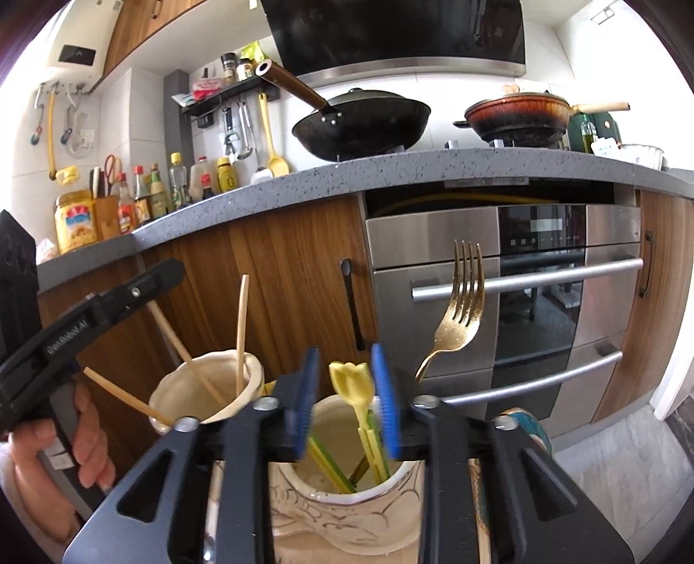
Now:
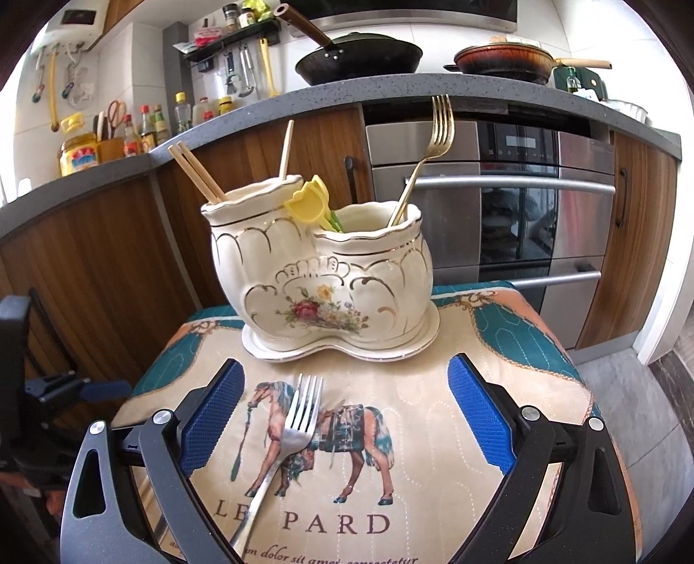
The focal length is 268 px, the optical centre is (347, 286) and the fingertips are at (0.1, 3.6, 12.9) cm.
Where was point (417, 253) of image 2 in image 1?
[410, 493]
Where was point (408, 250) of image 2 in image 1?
[398, 495]
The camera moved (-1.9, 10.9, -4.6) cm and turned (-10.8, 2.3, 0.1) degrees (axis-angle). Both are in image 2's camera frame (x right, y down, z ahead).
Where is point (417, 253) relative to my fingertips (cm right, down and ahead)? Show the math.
Same point in image 1: (410, 493)
Lens distortion: too large to triangulate
Estimated depth ≈ 17.4 cm
Right of the camera ≈ 4.7 cm
Down from the camera ≈ -2.2 cm
Offset = (right, down, depth) - fingertips = (4.7, -2.2, 17.4) - (0.1, 3.6, 12.9) = (4.6, -5.8, 4.5) cm
Would closing now pinch that exact spot? no
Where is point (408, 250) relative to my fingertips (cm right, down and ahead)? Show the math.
Same point in image 1: (398, 495)
Lens distortion: too large to triangulate
Estimated depth ≈ 16.9 cm
Right of the camera ≈ 4.0 cm
Down from the camera ≈ -2.4 cm
Offset = (right, down, depth) - fingertips = (4.0, -2.4, 16.9) - (0.1, 3.6, 12.9) = (3.9, -6.0, 4.0) cm
Would closing now pinch that exact spot? no
